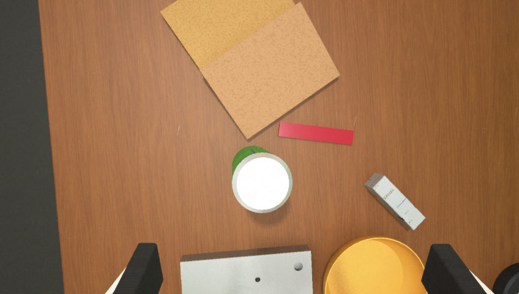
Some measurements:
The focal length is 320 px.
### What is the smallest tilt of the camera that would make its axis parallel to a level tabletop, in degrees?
84°.

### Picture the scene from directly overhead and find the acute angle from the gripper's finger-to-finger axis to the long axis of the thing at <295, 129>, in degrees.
7°.

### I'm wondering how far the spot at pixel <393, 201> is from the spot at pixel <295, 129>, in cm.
15.1 cm.

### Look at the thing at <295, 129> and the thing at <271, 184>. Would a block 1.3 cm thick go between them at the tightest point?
Yep.

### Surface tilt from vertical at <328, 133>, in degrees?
90°.

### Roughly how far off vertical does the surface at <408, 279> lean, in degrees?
35°.

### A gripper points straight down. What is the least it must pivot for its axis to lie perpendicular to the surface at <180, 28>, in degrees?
0°.

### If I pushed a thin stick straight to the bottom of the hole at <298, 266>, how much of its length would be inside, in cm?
0.6 cm.

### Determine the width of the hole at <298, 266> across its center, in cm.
1.1 cm.

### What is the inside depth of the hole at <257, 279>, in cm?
1.1 cm.

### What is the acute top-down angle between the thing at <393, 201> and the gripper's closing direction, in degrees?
45°.

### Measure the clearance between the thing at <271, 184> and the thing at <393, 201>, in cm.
12.3 cm.

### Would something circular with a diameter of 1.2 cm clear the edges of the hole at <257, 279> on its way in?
Nope.

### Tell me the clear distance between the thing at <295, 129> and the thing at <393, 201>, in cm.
5.0 cm.

